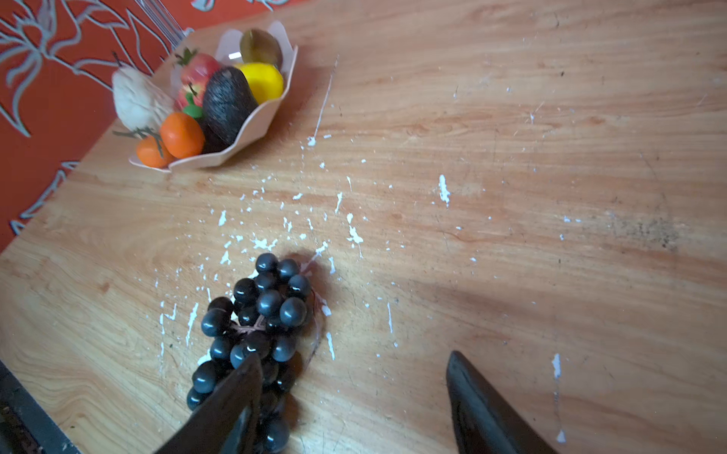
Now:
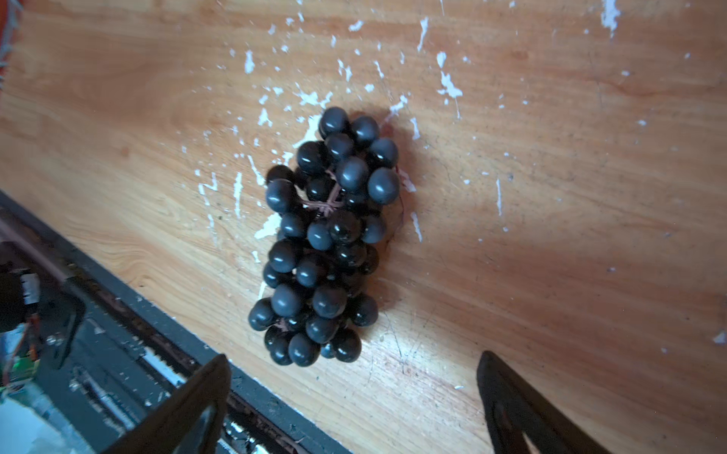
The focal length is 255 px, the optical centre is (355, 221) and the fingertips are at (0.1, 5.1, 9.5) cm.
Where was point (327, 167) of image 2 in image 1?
[257, 298]
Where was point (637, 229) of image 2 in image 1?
[484, 339]
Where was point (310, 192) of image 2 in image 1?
[241, 318]
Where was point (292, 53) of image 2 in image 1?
[253, 213]
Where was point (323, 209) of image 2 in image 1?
[249, 333]
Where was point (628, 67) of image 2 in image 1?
[459, 224]
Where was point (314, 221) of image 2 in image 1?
[238, 343]
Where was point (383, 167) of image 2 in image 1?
[293, 297]
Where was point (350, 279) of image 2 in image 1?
[262, 398]
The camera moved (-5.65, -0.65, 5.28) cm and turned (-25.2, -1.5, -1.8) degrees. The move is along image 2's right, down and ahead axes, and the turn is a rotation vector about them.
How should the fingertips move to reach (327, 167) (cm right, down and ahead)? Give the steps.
Match in image 1: (257, 298)
Lens distortion: small
With the camera's turn undone = (257, 298) rotated by (25.2, 1.5, 1.8) degrees = (267, 180)
Shift in x = 267 - 327 = -60 px
Pixels from centre = 267 - 355 = -88 px
Depth = (focal length * move right - pixels from centre * move ahead) / shift = (255 * (-5.65) - (-88) * 5.28) / (-60) = (-1440.75 - (-464.64)) / (-60) = -976.11 / (-60) = 16.3 cm
Right of the camera ≈ -1.8 cm
Down from the camera ≈ -3.2 cm
Offset = (right, down, depth) - fingertips = (-1.8, -3.2, 16.3) - (0.1, 5.1, 9.5) = (-1.9, -8.3, 6.8) cm
Would closing now pinch that exact spot? no
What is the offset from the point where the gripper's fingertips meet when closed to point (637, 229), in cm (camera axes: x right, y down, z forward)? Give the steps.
Match in image 1: (484, 339)
Lens distortion: small
With the camera's turn undone = (484, 339) rotated by (25.2, 1.5, 1.8) degrees = (478, 224)
Shift in x = 478 - 637 = -159 px
Pixels from centre = 478 - 355 = 123 px
Depth = (focal length * move right - pixels from centre * move ahead) / shift = (255 * (-5.65) - 123 * 5.28) / (-159) = (-1440.75 - 649.44) / (-159) = -2090.19 / (-159) = 13.1 cm
Right of the camera = (x - centre x) * depth / focal length = (637 - 355) * 13.1 / 255 = 14.5 cm
Down from the camera = (y - centre y) * depth / focal length = (229 - 221) * 13.1 / 255 = 0.4 cm
Offset = (right, down, depth) - fingertips = (14.5, 0.4, 13.1) - (0.1, 5.1, 9.5) = (14.4, -4.7, 3.6) cm
Would closing now pinch that exact spot? no
